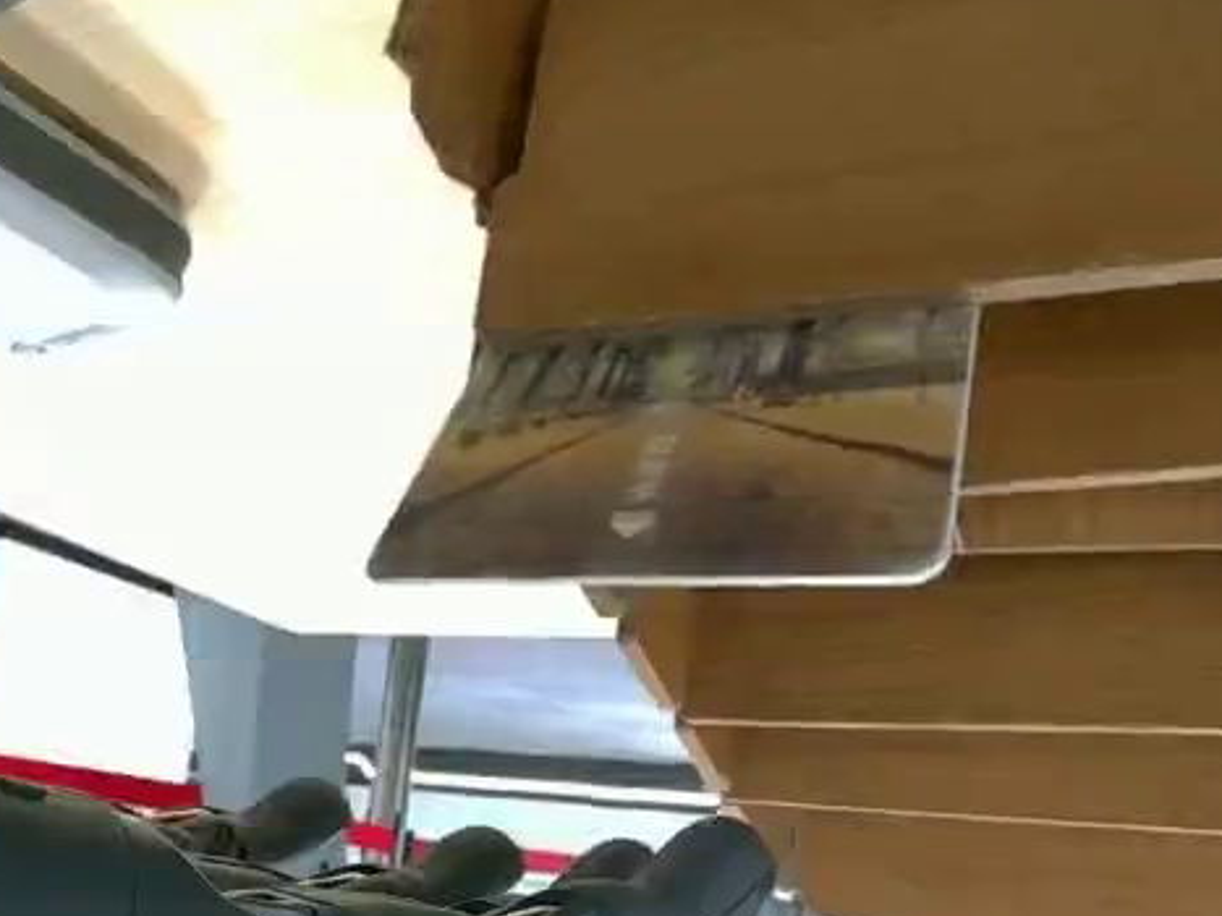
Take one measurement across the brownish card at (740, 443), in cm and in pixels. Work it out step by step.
Real size ≈ 5.4 cm
Endpoints: (434, 447), (962, 441)
Size in the image = √((962 - 434)² + (447 - 441)²) = 528 px
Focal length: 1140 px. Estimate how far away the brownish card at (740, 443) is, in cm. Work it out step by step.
Distance from the camera = focal length · real size / size in the image = 1140 · 5.4 / 528 = 11.7 cm
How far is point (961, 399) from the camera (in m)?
0.103
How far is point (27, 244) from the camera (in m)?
0.235
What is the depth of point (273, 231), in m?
0.277
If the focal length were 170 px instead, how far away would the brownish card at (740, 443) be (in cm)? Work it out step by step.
Distance from the camera = focal length · real size / size in the image = 170 · 5.4 / 528 = 1.7 cm
